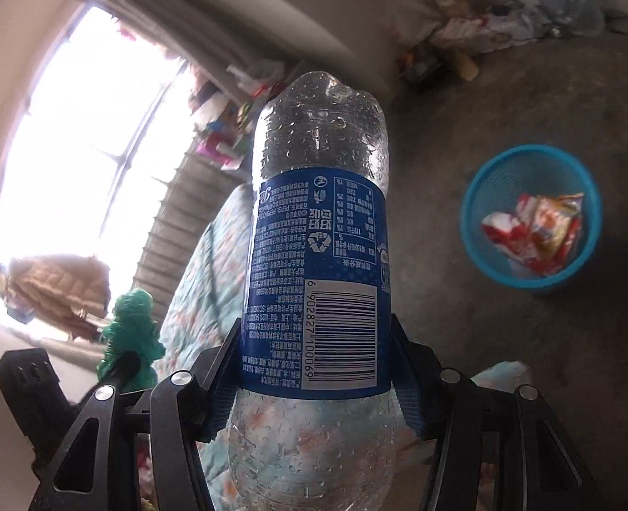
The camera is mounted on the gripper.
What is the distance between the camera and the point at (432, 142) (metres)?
0.838 metres
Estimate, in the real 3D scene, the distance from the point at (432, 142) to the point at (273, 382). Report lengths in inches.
37.9 inches
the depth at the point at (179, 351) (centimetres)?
49.2 centimetres
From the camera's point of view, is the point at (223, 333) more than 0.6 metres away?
no
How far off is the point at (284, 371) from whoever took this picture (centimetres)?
8.2 centimetres
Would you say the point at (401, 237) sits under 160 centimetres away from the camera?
yes
